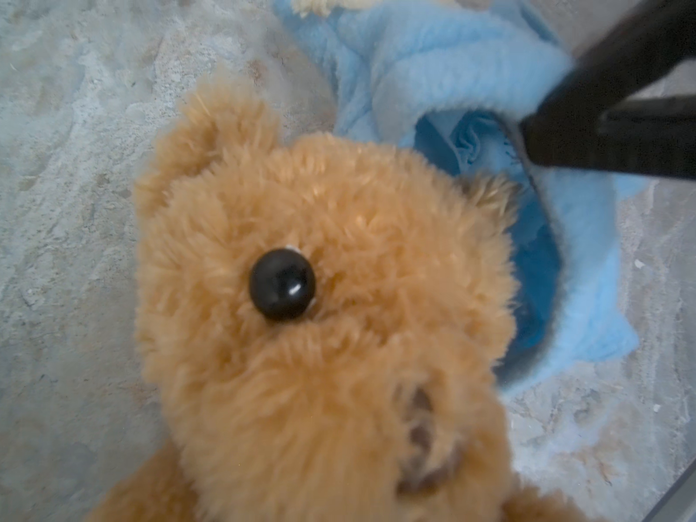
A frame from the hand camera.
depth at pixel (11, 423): 10.9 centimetres
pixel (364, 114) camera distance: 11.3 centimetres
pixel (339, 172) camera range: 7.8 centimetres
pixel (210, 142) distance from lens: 8.9 centimetres
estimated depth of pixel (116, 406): 12.2 centimetres
